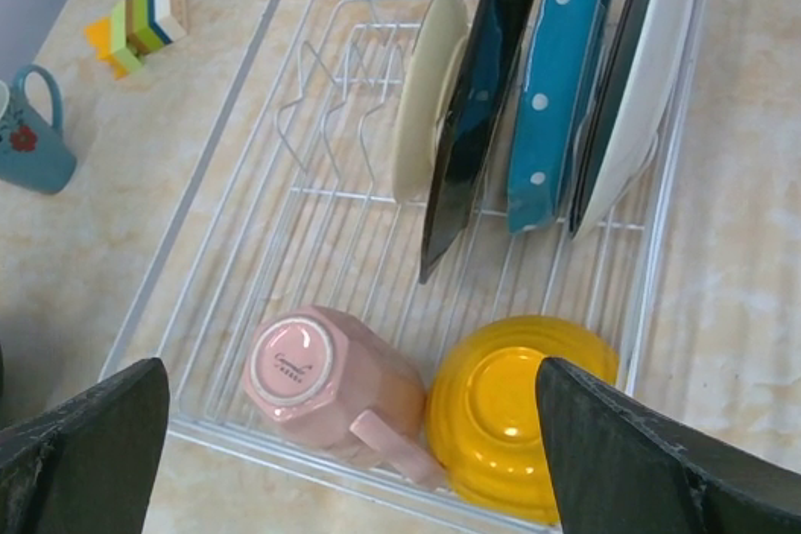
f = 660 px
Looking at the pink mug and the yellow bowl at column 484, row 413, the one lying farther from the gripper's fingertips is the yellow bowl.
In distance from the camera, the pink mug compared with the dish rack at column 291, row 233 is closer.
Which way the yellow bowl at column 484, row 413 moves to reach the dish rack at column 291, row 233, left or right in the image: left.
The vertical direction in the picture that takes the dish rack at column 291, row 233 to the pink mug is down.
